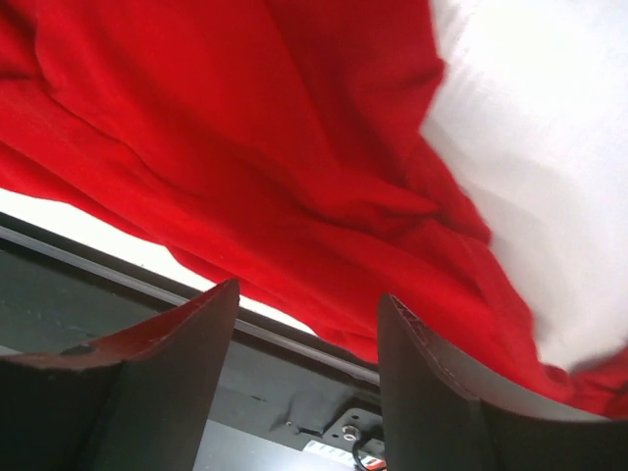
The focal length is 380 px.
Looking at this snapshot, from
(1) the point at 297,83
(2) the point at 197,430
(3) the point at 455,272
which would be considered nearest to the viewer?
(2) the point at 197,430

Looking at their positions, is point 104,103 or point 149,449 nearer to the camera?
point 149,449

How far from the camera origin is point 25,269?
0.830 ft

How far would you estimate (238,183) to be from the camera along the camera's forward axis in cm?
18.4

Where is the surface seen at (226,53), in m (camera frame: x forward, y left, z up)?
(0.146, 0.034, 0.072)

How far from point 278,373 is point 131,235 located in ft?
0.489

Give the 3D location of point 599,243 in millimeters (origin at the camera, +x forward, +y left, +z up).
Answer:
(200, -150, -1)

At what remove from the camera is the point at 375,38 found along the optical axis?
14.2cm

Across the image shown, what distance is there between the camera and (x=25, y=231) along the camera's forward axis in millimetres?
233

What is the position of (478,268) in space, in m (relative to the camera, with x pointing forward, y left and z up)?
(0.204, -0.087, -0.015)

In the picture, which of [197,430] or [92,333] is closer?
[197,430]

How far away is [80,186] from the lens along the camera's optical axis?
18.8 cm

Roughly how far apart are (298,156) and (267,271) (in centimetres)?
6.7

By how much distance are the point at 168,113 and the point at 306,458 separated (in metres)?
0.344

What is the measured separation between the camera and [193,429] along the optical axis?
0.341 feet

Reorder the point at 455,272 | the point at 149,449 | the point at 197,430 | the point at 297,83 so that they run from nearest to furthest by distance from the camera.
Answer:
1. the point at 149,449
2. the point at 197,430
3. the point at 297,83
4. the point at 455,272

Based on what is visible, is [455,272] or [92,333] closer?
[455,272]

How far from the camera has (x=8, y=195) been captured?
8.52 inches

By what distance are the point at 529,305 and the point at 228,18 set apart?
0.727 ft

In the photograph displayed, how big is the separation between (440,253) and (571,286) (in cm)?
8.6

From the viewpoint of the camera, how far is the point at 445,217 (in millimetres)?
196

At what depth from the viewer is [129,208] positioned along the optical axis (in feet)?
0.635

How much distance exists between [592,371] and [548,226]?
0.136m
